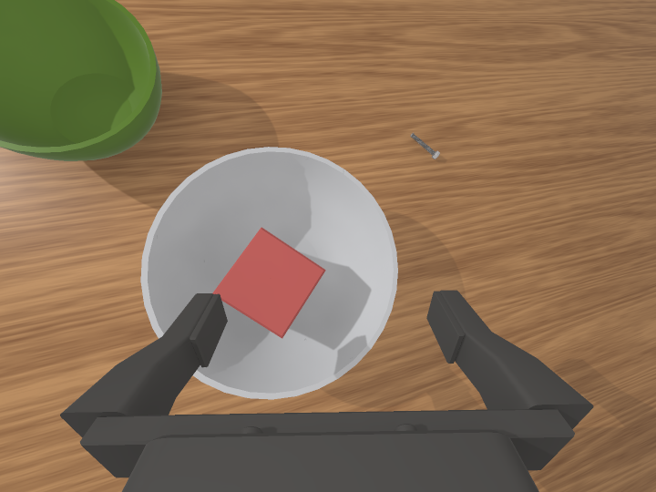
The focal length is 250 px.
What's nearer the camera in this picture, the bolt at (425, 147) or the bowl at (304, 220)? bowl
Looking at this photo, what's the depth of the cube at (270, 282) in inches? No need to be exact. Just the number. 5
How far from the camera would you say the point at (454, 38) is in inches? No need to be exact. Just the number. 10
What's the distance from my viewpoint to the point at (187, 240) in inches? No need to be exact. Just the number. 6
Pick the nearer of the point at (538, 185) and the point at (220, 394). point at (220, 394)
